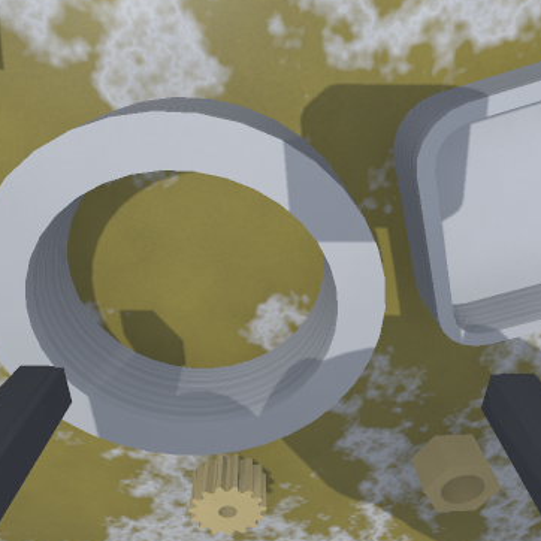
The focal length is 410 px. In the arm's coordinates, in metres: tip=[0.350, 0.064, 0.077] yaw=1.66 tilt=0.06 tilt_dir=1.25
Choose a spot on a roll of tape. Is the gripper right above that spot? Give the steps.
Roll of tape: at (133, 383)
Where the gripper would land: (270, 290)
Offset right in the image ≈ -0.042 m
Offset up in the image ≈ -0.025 m
Image right, in the arm's axes = (cos(yaw), sin(yaw)) = (cos(1.66), sin(1.66)) = (-0.089, 0.996)
Image up, in the arm's axes = (-sin(yaw), cos(yaw)) = (-0.996, -0.089)
Move = offset right × image right + offset up × image up = -0.042 × (-0.089, 0.996) + (-0.025) × (-0.996, -0.089) = (0.029, -0.040) m
Goal = tip + move = (0.350, 0.064) + (0.029, -0.040) = (0.379, 0.024) m
Length of the move = √(0.029² + (-0.040)²) = 0.049 m
Lined up (within 0.02 m)? 0.049 ≥ 0.02, so no
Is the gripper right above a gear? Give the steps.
Gear: at (227, 495)
Where the gripper would land: (270, 290)
Offset right in the image ≈ -0.015 m
Offset up in the image ≈ -0.079 m
Image right, in the arm's axes = (cos(yaw), sin(yaw)) = (cos(1.66), sin(1.66)) = (-0.089, 0.996)
Image up, in the arm's axes = (-sin(yaw), cos(yaw)) = (-0.996, -0.089)
Move = offset right × image right + offset up × image up = -0.015 × (-0.089, 0.996) + (-0.079) × (-0.996, -0.089) = (0.080, -0.008) m
Goal = tip + move = (0.350, 0.064) + (0.080, -0.008) = (0.430, 0.056) m
Length of the move = √(0.080² + (-0.008)²) = 0.080 m
Lined up (within 0.02 m)? 0.080 ≥ 0.02, so no
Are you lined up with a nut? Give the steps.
Nut: at (450, 464)
Where the gripper would land: (270, 290)
Offset right in the image ≈ 0.064 m
Offset up in the image ≈ -0.067 m
Image right, in the arm's axes = (cos(yaw), sin(yaw)) = (cos(1.66), sin(1.66)) = (-0.089, 0.996)
Image up, in the arm's axes = (-sin(yaw), cos(yaw)) = (-0.996, -0.089)
Move = offset right × image right + offset up × image up = 0.064 × (-0.089, 0.996) + (-0.067) × (-0.996, -0.089) = (0.061, 0.070) m
Goal = tip + move = (0.350, 0.064) + (0.061, 0.070) = (0.411, 0.134) m
Length of the move = √(0.061² + 0.070²) = 0.093 m
Lined up (within 0.02 m)? 0.093 ≥ 0.02, so no
